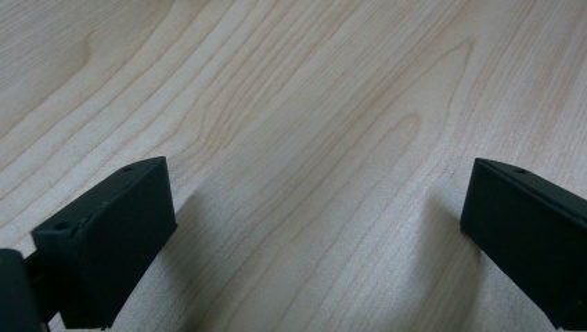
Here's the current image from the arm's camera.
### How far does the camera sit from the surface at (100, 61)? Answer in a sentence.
The image puts the surface at (100, 61) at a depth of 12.4 cm.

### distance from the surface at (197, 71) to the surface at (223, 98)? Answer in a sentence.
The actual distance between the surface at (197, 71) and the surface at (223, 98) is close to 1.8 cm.

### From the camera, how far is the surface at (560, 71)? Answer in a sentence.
Measured from the camera, the surface at (560, 71) is 12.2 cm away.

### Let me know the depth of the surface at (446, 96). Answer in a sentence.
From the lens, the surface at (446, 96) is about 11.7 cm away.

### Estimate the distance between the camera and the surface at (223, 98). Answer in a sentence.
Relative to the camera, the surface at (223, 98) sits at a depth of 11.6 cm.

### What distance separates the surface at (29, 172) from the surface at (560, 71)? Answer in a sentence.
From the surface at (29, 172) to the surface at (560, 71) it is 20.6 cm.

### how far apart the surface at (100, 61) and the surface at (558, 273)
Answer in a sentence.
Going straight from the surface at (100, 61) to the surface at (558, 273) covers 16.2 cm.

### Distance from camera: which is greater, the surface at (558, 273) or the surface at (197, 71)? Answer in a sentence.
Of the surface at (558, 273) and the surface at (197, 71), the camera is farther from the surface at (197, 71).

